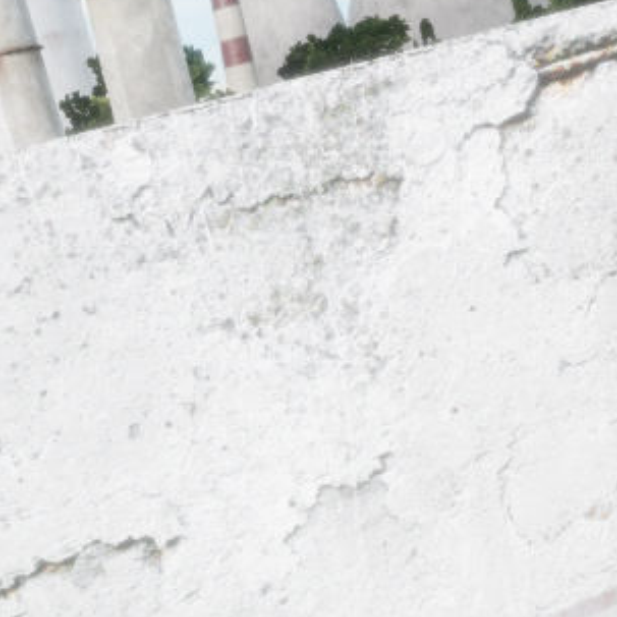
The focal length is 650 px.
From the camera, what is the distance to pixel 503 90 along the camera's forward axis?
2780 millimetres

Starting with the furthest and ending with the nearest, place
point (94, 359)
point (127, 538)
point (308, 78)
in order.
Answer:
point (308, 78) → point (127, 538) → point (94, 359)

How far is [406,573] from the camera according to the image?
3201 millimetres

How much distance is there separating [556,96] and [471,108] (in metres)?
0.40

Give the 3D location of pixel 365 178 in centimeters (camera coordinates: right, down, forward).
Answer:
(21, -52, 263)

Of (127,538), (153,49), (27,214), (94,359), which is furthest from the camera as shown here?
(153,49)

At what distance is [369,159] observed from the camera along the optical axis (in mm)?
2621

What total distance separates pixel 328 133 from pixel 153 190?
0.71 metres

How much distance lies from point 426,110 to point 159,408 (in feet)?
5.18

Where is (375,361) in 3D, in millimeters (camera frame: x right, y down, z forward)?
(260, 218, 2859)

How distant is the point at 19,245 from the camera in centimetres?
217

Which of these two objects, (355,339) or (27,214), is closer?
(27,214)

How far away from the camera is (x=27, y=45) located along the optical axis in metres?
59.0

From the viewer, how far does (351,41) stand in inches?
1168

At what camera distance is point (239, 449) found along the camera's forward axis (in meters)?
2.71

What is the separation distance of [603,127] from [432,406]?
139cm

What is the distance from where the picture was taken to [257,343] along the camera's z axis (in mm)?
2626

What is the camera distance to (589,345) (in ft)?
10.8

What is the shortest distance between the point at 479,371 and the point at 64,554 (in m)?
1.93

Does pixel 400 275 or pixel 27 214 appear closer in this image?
pixel 27 214

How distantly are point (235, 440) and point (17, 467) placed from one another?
0.87 metres

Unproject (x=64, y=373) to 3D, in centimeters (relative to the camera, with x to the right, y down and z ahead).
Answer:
(-92, 25, 234)

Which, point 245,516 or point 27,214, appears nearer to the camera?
point 27,214
